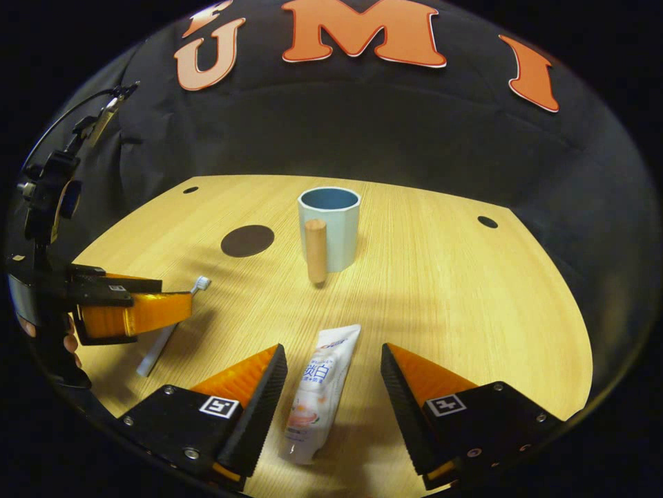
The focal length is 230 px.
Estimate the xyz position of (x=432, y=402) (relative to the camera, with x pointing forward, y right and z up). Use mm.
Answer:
(61, 41, -69)

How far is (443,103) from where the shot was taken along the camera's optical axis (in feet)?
1.057

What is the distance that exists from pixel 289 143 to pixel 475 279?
20.49 inches

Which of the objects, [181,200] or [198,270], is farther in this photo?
[181,200]

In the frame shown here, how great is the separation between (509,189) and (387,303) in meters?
0.495

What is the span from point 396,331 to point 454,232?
24.4cm

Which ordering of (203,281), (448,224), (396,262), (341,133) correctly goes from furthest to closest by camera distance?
(341,133) → (448,224) → (396,262) → (203,281)

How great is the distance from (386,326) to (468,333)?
9.4 centimetres

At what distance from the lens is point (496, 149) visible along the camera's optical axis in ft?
1.159

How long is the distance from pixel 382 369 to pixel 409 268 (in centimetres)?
17.2

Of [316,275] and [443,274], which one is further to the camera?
[443,274]

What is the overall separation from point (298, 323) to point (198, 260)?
0.191 metres

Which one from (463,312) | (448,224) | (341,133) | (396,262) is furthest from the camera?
(341,133)

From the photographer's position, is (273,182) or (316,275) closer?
(316,275)

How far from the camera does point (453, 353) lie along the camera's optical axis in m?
0.171

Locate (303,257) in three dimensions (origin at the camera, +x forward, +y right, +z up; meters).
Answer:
(0.290, -0.037, -0.013)

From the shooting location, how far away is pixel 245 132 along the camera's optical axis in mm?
490

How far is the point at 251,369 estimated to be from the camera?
0.102 meters

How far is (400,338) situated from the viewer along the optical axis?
0.191m

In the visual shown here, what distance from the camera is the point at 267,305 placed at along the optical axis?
0.225m

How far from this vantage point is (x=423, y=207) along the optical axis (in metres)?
0.421

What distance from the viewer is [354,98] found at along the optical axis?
14.66 inches

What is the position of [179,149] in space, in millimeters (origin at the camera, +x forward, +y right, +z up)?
(552, -518, 390)
